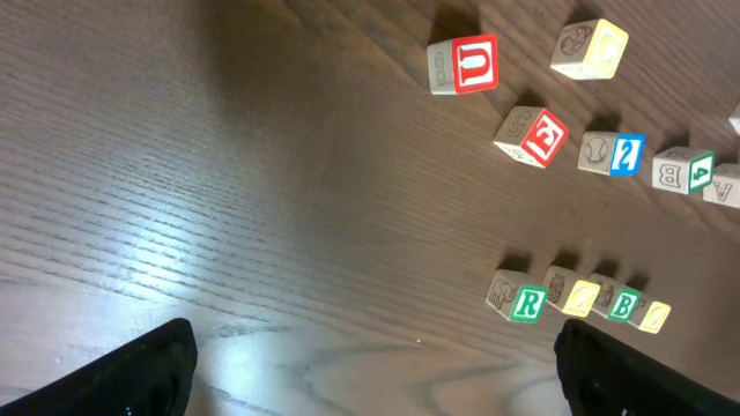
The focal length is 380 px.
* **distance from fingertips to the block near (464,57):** 7 inches.
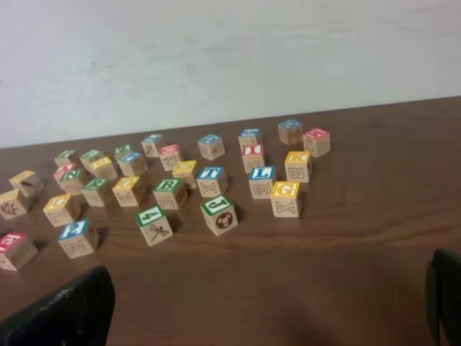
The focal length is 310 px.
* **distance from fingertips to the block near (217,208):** 10 inches.
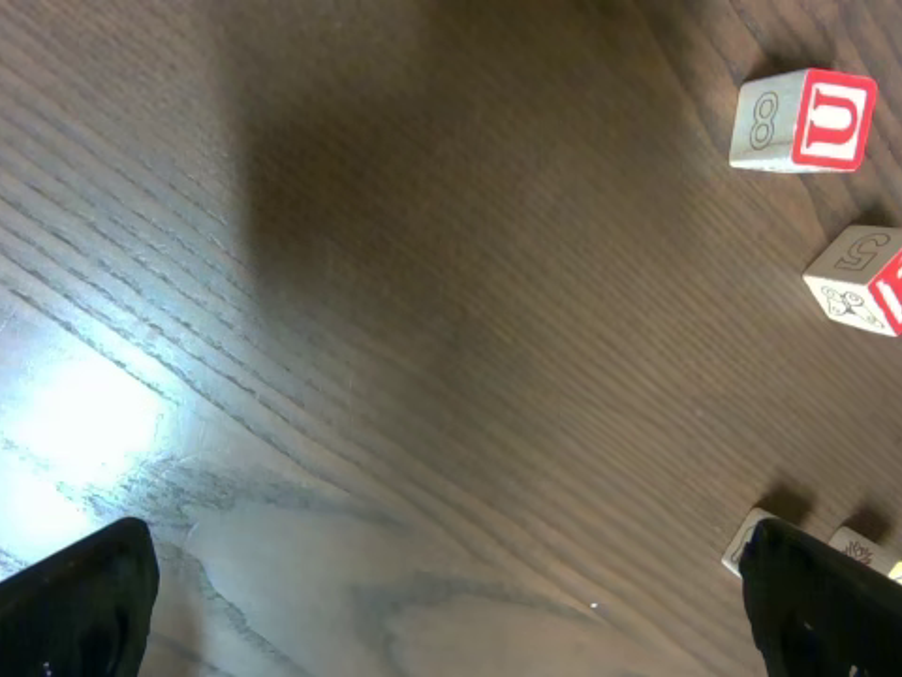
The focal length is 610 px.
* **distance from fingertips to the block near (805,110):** 8 inches.
